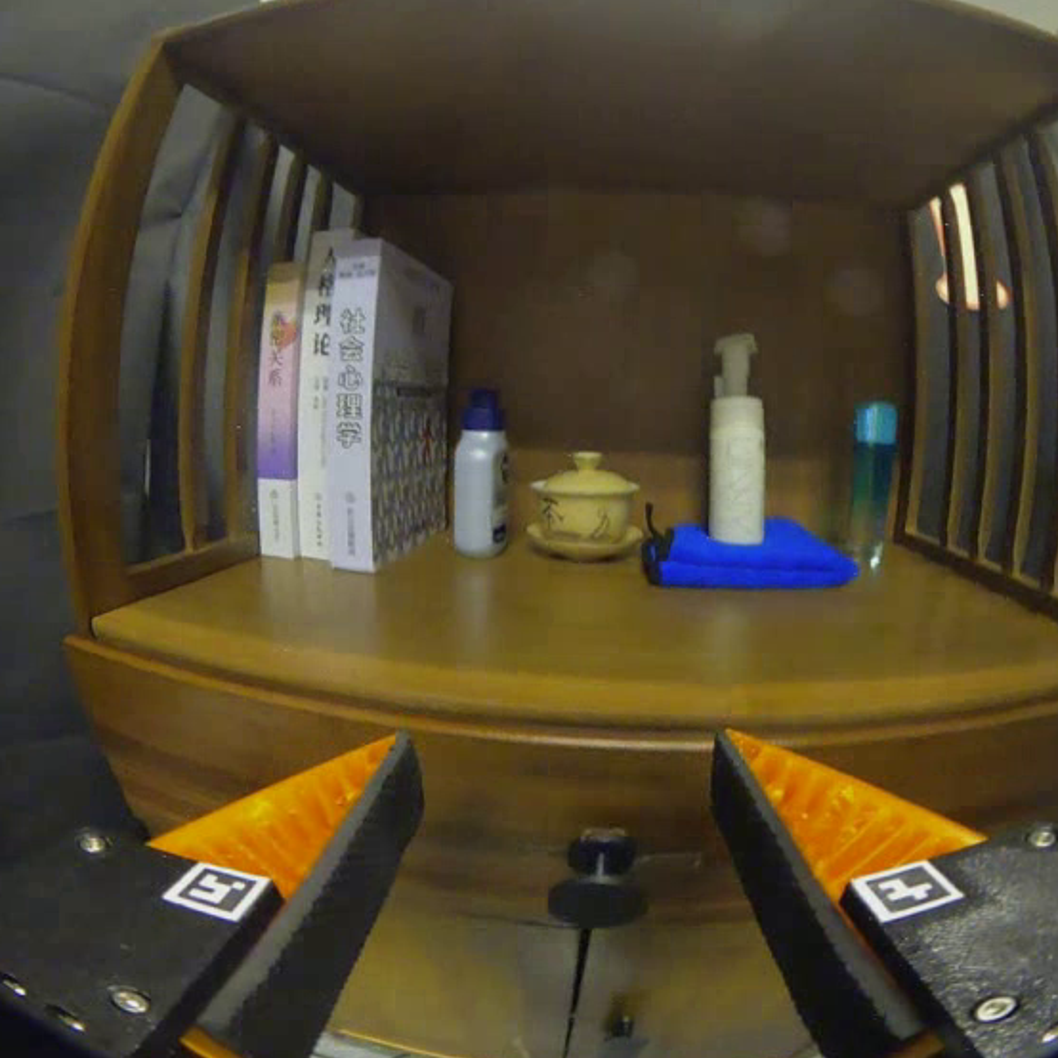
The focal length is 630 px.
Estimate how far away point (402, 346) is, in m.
0.43
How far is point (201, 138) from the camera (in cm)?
86.8
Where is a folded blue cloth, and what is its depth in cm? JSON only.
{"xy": [749, 554], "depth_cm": 40.0}
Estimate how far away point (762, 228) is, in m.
0.52
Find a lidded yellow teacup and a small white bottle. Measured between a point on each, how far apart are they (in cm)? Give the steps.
Lidded yellow teacup: at (587, 505), depth ≈ 44.2 cm
Small white bottle: at (480, 472), depth ≈ 44.3 cm
Gap across the image ≈ 8.1 cm
Depth gap = 44.3 - 44.2 = 0.1 cm
Straight-line distance = sqrt(gap across the image^2 + depth gap^2) = sqrt(8.1^2 + 0.1^2) = 8.1 cm
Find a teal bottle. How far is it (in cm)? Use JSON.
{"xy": [871, 480], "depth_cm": 44.6}
